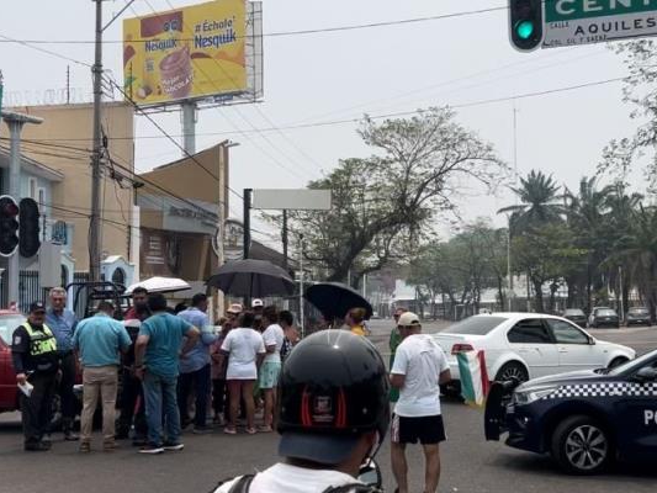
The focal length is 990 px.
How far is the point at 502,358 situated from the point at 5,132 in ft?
99.6

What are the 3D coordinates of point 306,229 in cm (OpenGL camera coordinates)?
(-122, 92, -5477)

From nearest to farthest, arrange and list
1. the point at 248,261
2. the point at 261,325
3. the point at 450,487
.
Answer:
1. the point at 450,487
2. the point at 261,325
3. the point at 248,261

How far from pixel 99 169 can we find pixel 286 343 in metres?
11.8

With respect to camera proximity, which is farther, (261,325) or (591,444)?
(261,325)

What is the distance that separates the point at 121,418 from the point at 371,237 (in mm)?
38606

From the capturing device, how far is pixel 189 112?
5431 centimetres

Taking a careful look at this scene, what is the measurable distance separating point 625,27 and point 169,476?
22.9 feet

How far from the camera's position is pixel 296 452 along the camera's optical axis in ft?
7.24

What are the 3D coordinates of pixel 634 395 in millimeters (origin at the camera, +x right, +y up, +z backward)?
(2925, -1421, -9413)

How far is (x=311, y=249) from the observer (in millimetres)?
54761

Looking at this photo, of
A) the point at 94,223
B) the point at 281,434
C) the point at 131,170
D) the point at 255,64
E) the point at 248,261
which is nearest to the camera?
the point at 281,434

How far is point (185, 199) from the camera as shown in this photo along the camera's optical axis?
46.2 metres

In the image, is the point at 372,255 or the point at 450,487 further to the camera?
the point at 372,255

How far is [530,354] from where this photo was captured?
16.4 m

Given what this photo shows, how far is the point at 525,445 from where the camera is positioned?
9719 mm

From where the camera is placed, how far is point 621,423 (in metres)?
9.39

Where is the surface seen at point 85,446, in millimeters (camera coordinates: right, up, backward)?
(-2697, -2226, -11088)

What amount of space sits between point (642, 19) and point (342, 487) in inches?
398

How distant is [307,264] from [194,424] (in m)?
43.4

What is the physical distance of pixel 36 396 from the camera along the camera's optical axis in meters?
11.3

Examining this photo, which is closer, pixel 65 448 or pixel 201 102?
pixel 65 448

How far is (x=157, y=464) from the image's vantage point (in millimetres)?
10283
